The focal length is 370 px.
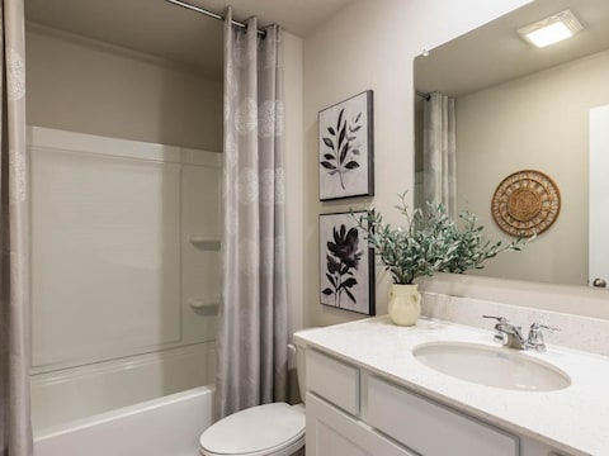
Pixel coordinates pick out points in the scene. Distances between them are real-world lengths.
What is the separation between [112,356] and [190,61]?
6.76ft

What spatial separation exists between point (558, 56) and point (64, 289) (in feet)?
8.92

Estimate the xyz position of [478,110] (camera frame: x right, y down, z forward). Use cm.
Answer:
(65, -43, 131)

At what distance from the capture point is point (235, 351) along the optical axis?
193 cm

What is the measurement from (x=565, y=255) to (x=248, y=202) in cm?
143

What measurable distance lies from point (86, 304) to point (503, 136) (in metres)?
2.48

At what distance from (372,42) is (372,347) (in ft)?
4.56

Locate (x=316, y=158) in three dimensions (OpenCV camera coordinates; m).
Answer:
(0.08, -0.39, 2.11)

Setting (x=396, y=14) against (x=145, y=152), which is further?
(x=145, y=152)

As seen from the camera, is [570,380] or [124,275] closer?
[570,380]

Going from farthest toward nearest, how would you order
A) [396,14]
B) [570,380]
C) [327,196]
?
[327,196], [396,14], [570,380]

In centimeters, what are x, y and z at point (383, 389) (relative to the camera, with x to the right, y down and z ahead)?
(21, 43, 96)

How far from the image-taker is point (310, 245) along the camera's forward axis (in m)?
2.14

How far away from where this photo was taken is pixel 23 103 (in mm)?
1550

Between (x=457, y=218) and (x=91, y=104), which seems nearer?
(x=457, y=218)

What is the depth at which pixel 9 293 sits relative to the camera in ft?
4.99

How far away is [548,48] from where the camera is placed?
3.67ft

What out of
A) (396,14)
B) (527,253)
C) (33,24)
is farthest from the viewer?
(33,24)

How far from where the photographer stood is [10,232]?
4.93 feet

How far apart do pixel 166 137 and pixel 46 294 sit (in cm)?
126

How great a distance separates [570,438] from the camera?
0.60 metres

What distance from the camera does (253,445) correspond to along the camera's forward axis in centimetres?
143

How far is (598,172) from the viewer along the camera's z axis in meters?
1.00
